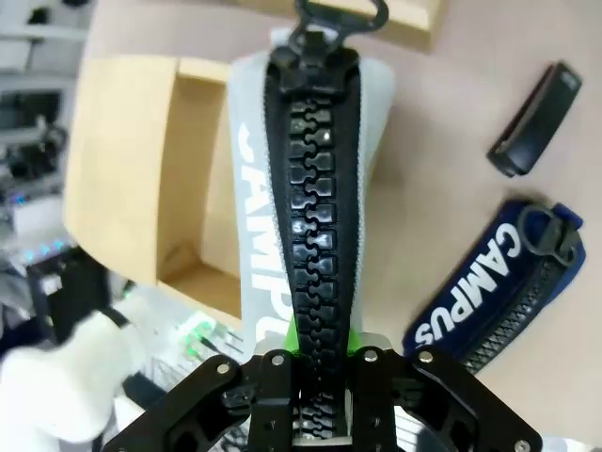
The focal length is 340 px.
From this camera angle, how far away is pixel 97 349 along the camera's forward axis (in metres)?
0.414

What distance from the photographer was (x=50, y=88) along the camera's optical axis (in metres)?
1.603

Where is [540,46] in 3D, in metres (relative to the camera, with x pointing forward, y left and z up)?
(0.227, -0.222, 0.173)

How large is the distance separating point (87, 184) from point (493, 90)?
458 mm

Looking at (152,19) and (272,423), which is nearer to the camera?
(272,423)

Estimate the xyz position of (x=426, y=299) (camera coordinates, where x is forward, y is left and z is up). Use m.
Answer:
(0.337, -0.130, -0.070)

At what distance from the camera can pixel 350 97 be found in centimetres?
9.6

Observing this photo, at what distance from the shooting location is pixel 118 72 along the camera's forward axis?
303 millimetres

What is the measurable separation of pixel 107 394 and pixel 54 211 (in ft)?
6.603

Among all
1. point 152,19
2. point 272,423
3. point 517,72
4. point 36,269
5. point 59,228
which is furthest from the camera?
point 59,228

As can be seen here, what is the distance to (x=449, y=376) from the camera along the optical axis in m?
0.090

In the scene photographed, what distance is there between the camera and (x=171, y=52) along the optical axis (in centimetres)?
36.7

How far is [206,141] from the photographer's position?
36.1cm

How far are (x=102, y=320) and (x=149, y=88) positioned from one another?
1.211 feet

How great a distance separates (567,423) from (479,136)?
391 mm

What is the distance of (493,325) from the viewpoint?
0.235 metres

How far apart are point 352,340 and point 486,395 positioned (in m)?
0.050

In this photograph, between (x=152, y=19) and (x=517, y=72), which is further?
(x=152, y=19)

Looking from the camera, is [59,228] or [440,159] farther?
[59,228]

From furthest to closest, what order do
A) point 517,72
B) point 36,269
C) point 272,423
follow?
point 36,269 → point 517,72 → point 272,423

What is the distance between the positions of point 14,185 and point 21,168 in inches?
6.63

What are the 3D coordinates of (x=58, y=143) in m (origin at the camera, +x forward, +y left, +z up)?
(1.807, 1.607, 0.591)

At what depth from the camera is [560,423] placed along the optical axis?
0.304 metres
